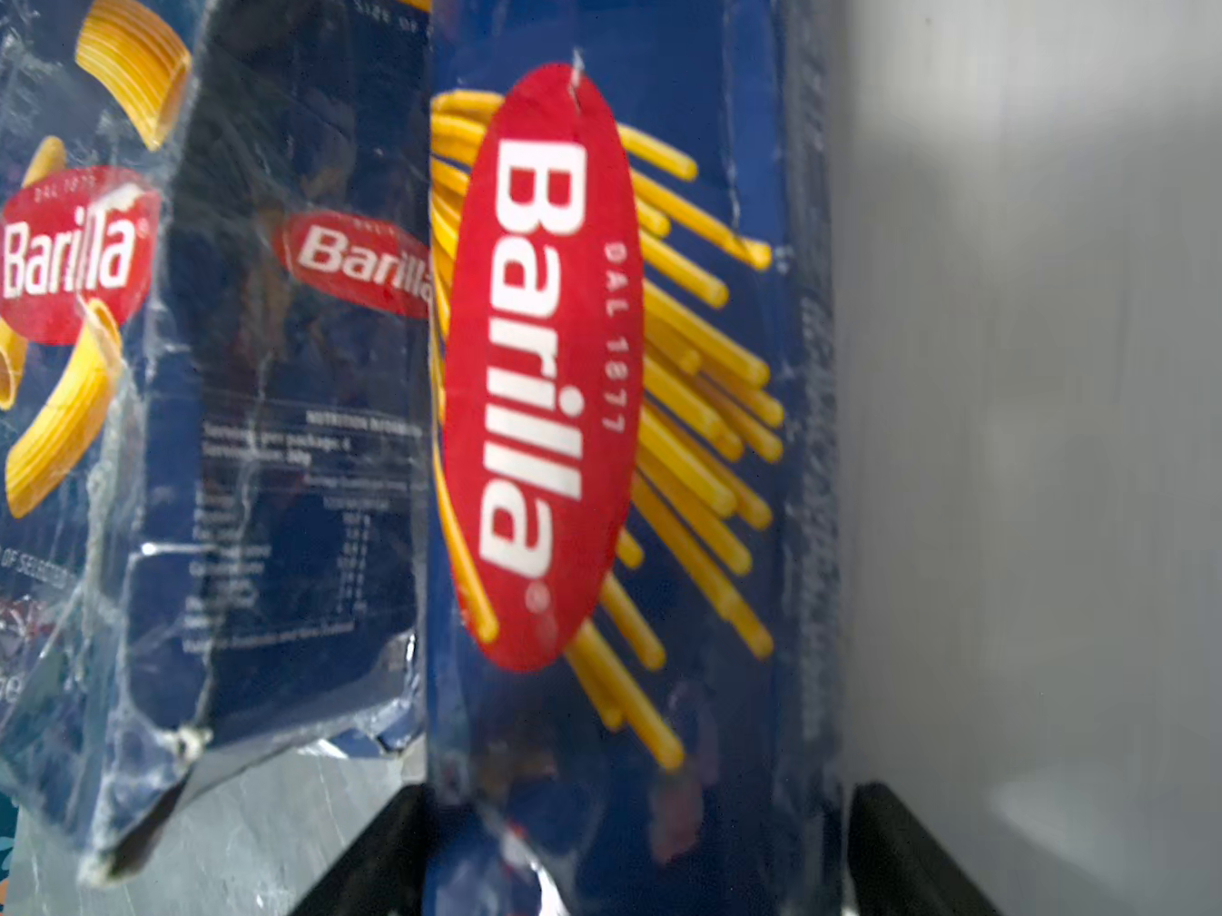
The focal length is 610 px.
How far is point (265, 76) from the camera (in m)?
0.104
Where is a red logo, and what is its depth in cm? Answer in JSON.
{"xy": [542, 377], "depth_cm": 8.2}
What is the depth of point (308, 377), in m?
0.107
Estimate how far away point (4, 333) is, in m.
0.151
